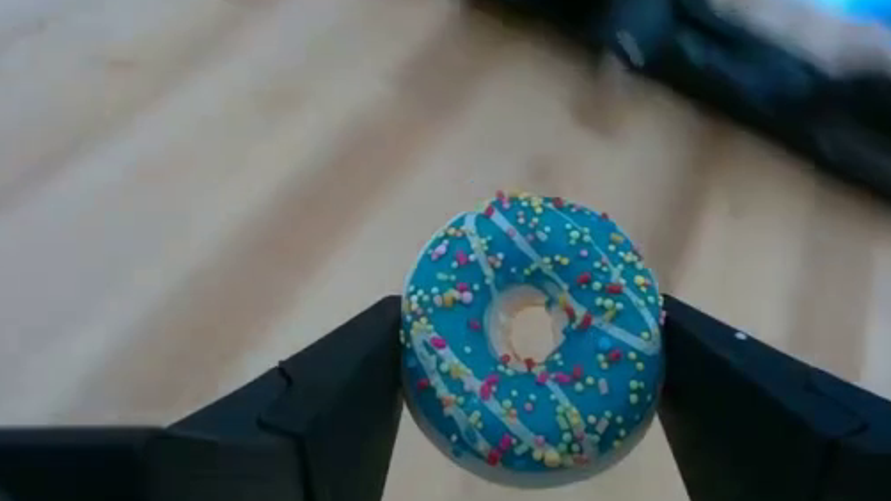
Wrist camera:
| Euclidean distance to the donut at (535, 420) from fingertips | 3.1 cm. |
